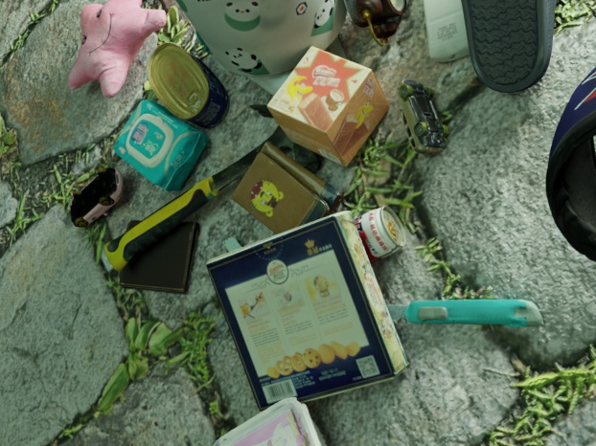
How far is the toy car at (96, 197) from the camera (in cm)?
127.4
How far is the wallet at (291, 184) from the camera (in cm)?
104.7
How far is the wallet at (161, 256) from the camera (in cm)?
118.2
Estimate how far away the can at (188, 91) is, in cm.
121.7
